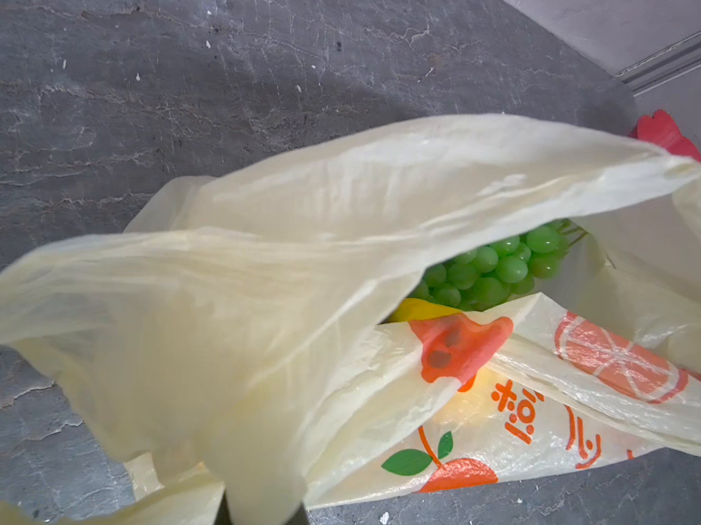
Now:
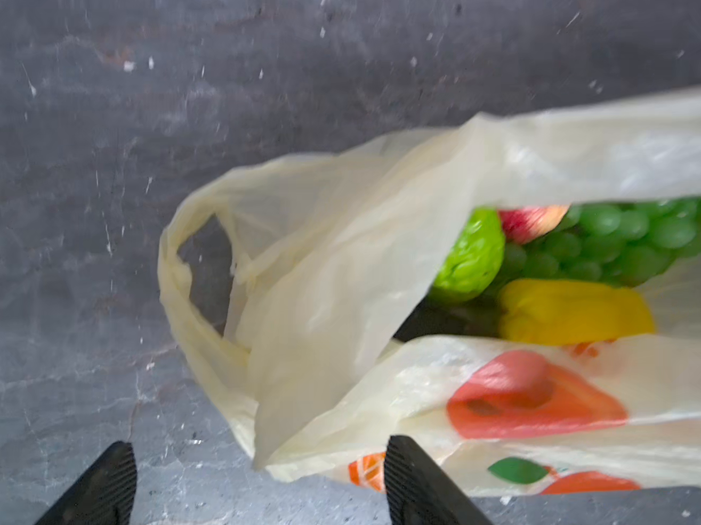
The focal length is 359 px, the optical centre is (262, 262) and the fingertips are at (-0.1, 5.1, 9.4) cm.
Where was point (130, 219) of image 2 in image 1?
out of view
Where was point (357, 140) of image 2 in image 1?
[244, 159]
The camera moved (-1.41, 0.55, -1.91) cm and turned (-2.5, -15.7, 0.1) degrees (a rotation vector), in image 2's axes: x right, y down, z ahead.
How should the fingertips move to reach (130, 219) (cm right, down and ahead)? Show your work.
Match in image 1: out of view, so can't triangulate
Depth ≈ 21.7 cm
Right of the camera ≈ -7.9 cm
Down from the camera ≈ -2.4 cm
Offset = (right, down, depth) − fingertips = (-7.9, -2.4, 21.7) − (-0.1, 5.1, 9.4) = (-7.8, -7.5, 12.3) cm
Is that point where the fingertips would close? no
